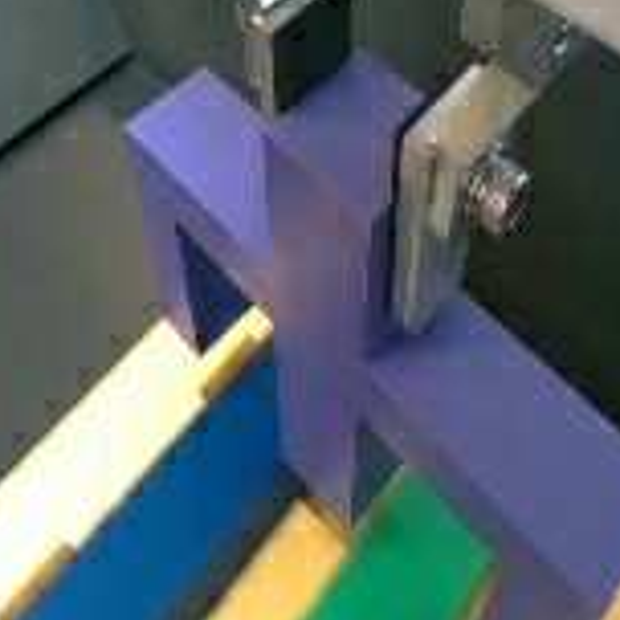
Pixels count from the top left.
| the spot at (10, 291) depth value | 15.5 inches |
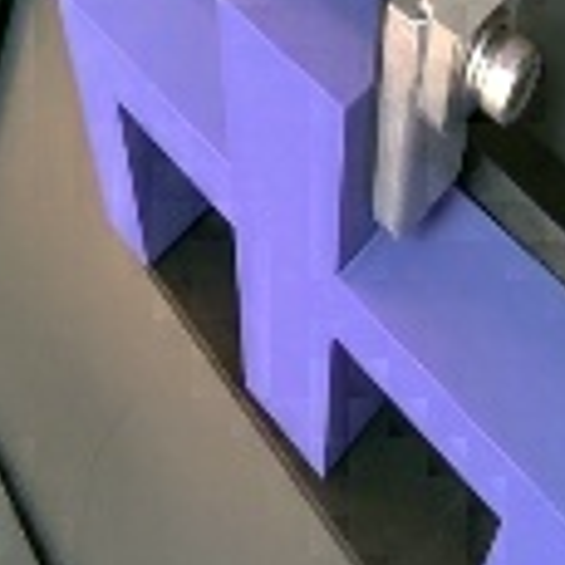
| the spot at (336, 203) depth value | 5.4 inches |
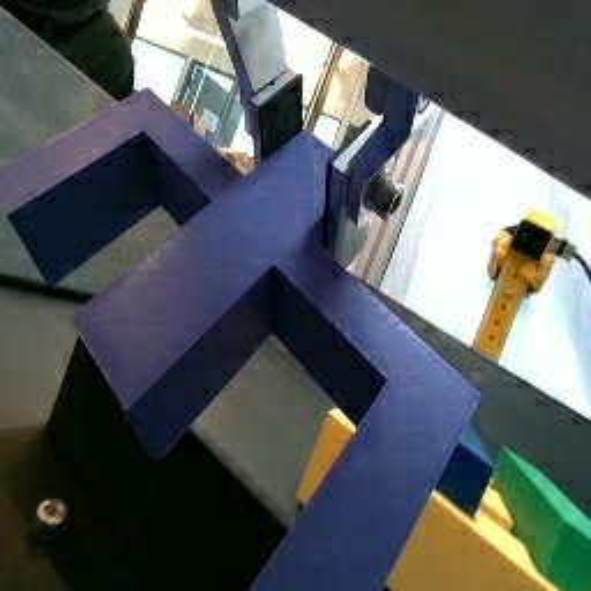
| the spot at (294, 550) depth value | 4.3 inches |
